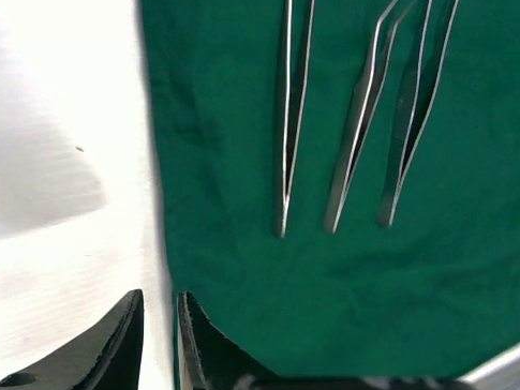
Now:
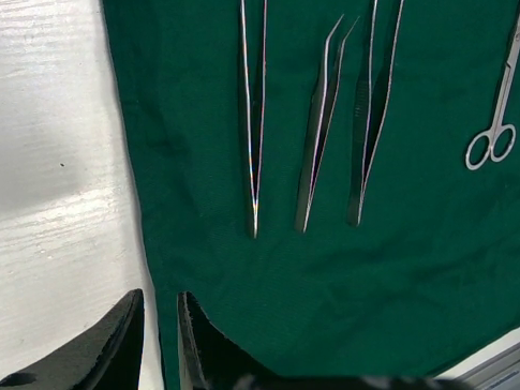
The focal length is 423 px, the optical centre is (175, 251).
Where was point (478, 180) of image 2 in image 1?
[516, 184]
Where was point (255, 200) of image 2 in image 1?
[286, 196]
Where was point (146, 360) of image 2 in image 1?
[158, 361]
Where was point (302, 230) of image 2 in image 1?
[332, 230]
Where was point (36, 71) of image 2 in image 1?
[57, 41]
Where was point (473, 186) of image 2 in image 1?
[509, 191]
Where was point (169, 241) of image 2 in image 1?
[192, 238]
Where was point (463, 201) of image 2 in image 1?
[498, 206]
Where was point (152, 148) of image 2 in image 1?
[180, 135]
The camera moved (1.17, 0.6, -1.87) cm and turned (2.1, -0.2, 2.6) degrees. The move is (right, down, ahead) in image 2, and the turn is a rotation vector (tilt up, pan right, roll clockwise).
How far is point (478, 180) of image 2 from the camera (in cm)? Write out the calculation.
In image 1: (516, 184)
Lens distortion: too large to triangulate
Estimated depth ≈ 32.0 cm
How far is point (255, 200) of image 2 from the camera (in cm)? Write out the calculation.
In image 1: (286, 196)
Lens distortion: small
With the camera's turn undone = (286, 196) rotated by (-2.1, 0.2, -2.6) degrees = (285, 207)
Parallax in x = 285 - 255 = 30 px
Pixels from centre = 285 - 175 = 110 px
Depth = (focal length * move right - pixels from centre * move ahead) / parallax = (423 * 1.17 - 110 * (-1.87)) / 30 = (494.91 - (-205.7)) / 30 = 700.61 / 30 = 23.4 cm
